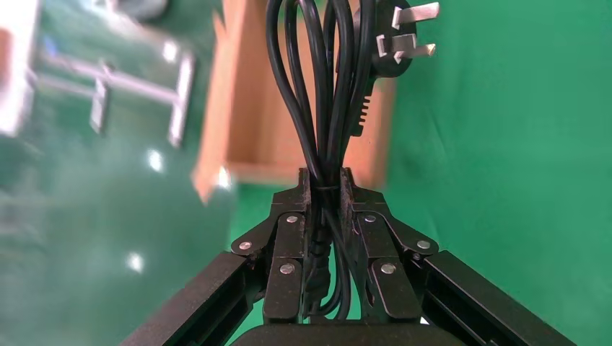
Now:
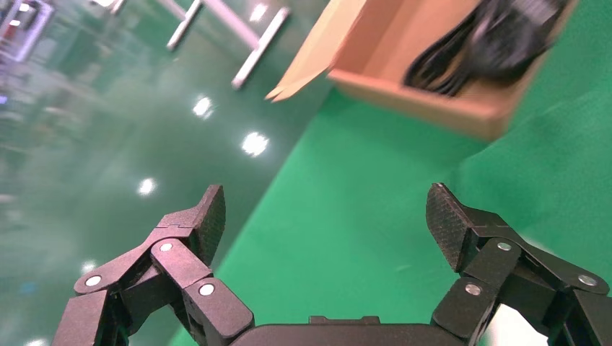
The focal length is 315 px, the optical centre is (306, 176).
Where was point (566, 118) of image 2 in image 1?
[427, 154]
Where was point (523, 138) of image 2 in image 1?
[402, 180]
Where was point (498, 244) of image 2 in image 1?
on the gripper
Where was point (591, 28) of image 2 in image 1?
[418, 67]
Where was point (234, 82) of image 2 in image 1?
[172, 137]
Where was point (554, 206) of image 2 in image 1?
[444, 236]
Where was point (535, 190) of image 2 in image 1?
[426, 225]
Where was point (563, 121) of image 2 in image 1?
[426, 157]
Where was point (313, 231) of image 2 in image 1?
hidden
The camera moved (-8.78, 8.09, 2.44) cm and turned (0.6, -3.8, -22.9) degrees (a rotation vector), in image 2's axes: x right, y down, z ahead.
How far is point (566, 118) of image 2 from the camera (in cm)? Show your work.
Same point in image 1: (427, 154)
Lens distortion: small
Corrected for the turn = (427, 154) rotated by (-0.6, 3.8, 22.9) degrees = (449, 211)
Disparity in x = 449 - 566 = -117 px
Pixels from centre = 449 - 306 = 143 px
Depth = (focal length * move right - pixels from centre * move ahead) / disparity = (315 * (-8.78) - 143 * 2.44) / (-117) = (-2765.7 - 348.92) / (-117) = -3114.62 / (-117) = 26.6 cm
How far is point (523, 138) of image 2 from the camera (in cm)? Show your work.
Same point in image 1: (402, 180)
Lens distortion: small
Corrected for the turn = (402, 180) rotated by (-0.6, 3.8, 22.9) degrees = (415, 225)
Disparity in x = 415 - 523 = -108 px
Pixels from centre = 415 - 306 = 109 px
Depth = (focal length * move right - pixels from centre * move ahead) / disparity = (315 * (-8.78) - 109 * 2.44) / (-108) = (-2765.7 - 265.96) / (-108) = -3031.66 / (-108) = 28.1 cm
